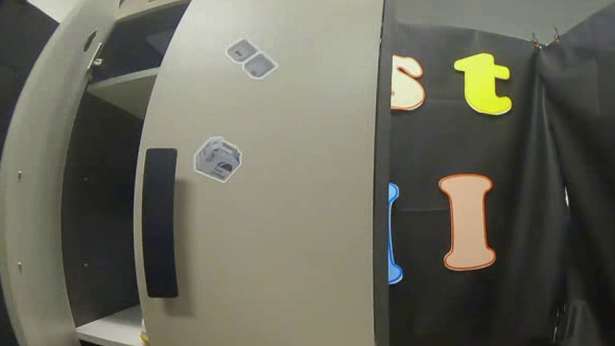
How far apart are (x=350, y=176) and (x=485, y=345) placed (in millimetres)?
876

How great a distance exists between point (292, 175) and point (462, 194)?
75.6 centimetres

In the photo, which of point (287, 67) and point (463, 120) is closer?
point (287, 67)

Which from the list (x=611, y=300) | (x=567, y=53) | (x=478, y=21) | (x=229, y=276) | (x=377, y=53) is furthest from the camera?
(x=478, y=21)

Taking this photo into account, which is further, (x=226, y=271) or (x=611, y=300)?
(x=611, y=300)

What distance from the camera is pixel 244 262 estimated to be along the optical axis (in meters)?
0.286

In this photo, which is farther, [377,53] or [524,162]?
[524,162]

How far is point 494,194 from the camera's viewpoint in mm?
891

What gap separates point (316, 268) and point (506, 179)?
85.6cm

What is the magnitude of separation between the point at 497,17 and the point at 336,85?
1.230 meters

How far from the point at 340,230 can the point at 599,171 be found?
31.71 inches

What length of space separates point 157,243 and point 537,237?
99.9 cm

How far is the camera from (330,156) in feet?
1.063

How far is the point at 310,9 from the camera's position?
14.09 inches

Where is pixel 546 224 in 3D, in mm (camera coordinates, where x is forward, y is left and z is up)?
(810, -713, -156)

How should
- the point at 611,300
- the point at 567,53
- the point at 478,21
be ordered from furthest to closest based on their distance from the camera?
the point at 478,21, the point at 567,53, the point at 611,300

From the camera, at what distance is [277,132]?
31.8 centimetres

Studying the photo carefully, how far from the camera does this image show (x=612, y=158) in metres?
0.591

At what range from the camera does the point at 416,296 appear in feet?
2.791

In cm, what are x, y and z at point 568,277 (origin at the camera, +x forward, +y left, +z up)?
(72.5, -76.6, -33.7)

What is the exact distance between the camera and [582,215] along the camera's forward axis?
703 millimetres

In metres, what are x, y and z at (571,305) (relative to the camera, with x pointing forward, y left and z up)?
(0.678, -0.757, -0.428)

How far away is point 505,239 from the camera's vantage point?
84.8 cm
